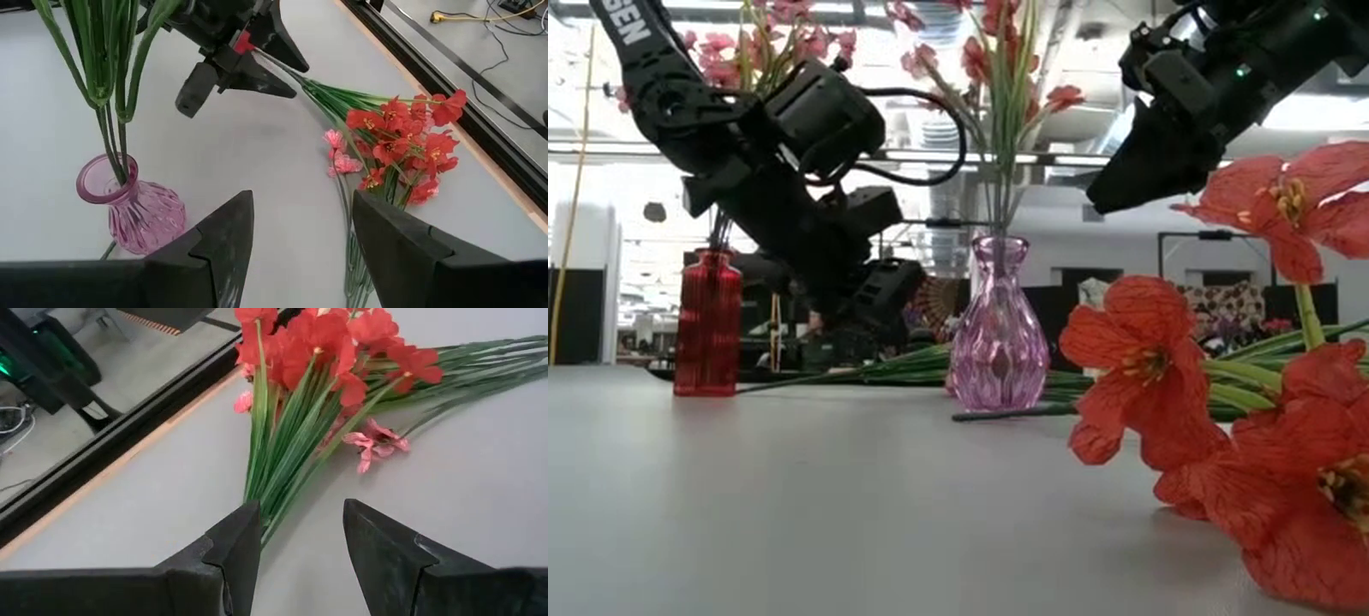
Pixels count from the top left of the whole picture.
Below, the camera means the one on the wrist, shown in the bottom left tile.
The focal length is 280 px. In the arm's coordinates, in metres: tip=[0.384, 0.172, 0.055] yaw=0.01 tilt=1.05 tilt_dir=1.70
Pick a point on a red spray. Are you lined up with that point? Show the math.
Red spray: at (330, 347)
Where the gripper would land if lowered straight down: (316, 560)
Error right in the picture ≈ 0.022 m
Error up in the picture ≈ 0.088 m
Picture right, in the arm's axes = (cos(yaw), sin(yaw)) = (cos(0.01), sin(0.01)) = (1.000, 0.010)
Picture up, in the arm's axes = (-sin(yaw), cos(yaw)) = (-0.010, 1.000)
Move = error right × picture right + error up × picture up = 0.022 × (1.000, 0.010) + 0.088 × (-0.010, 1.000) = (0.021, 0.088) m
Target = tip + move = (0.384, 0.172) + (0.021, 0.088) = (0.405, 0.260) m
Length of the move = √(0.021² + 0.088²) = 0.090 m
Lined up (within 0.02 m)? 0.090 ≥ 0.02, so no
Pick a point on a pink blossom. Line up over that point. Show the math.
Pink blossom: at (374, 445)
Where the gripper would land if lowered straight down: (316, 560)
Error right in the picture ≈ 0.045 m
Error up in the picture ≈ 0.069 m
Picture right, in the arm's axes = (cos(yaw), sin(yaw)) = (cos(0.01), sin(0.01)) = (1.000, 0.010)
Picture up, in the arm's axes = (-sin(yaw), cos(yaw)) = (-0.010, 1.000)
Move = error right × picture right + error up × picture up = 0.045 × (1.000, 0.010) + 0.069 × (-0.010, 1.000) = (0.044, 0.069) m
Target = tip + move = (0.384, 0.172) + (0.044, 0.069) = (0.428, 0.241) m
Length of the move = √(0.044² + 0.069²) = 0.082 m
Already lined up (within 0.02 m)? 0.082 ≥ 0.02, so no
